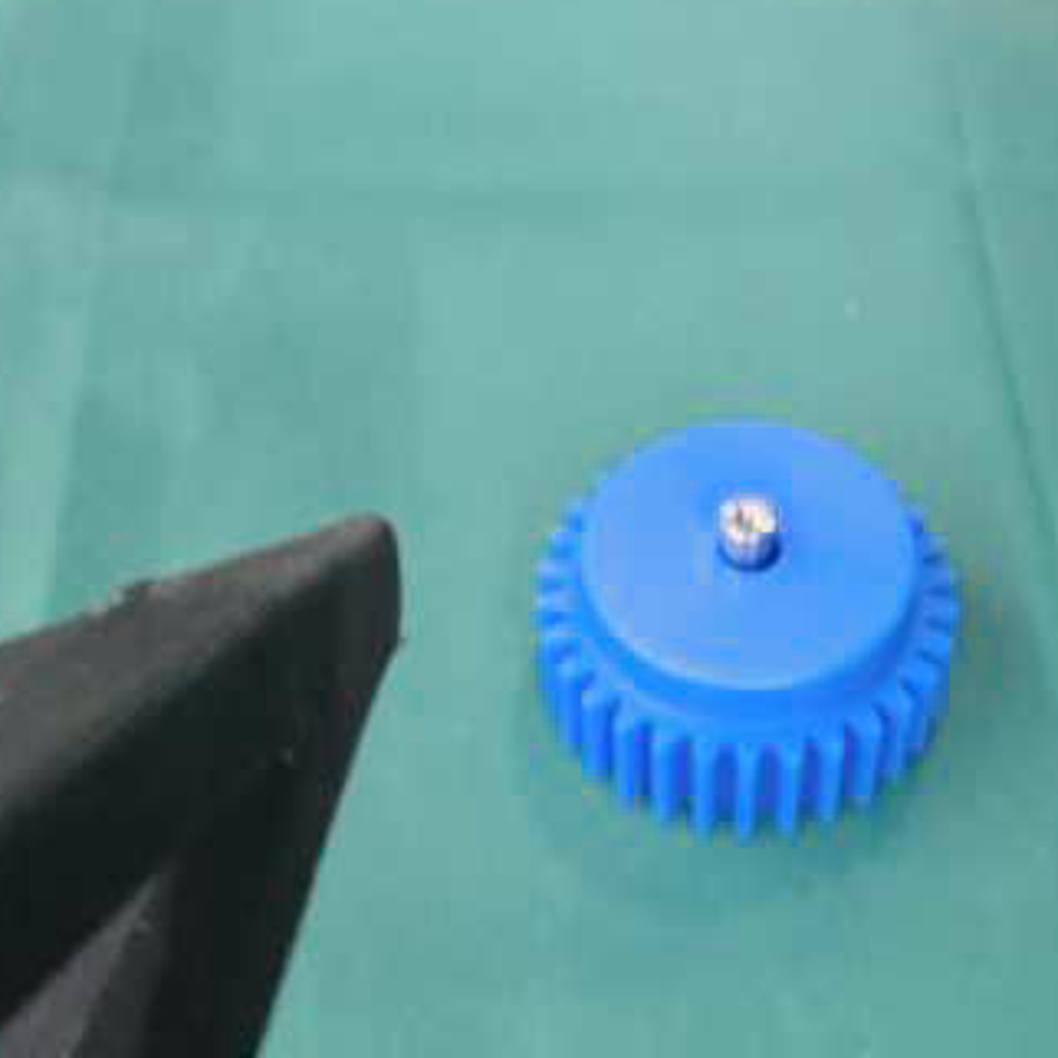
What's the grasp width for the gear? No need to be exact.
88 millimeters.
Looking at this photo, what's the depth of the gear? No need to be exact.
433 millimeters.
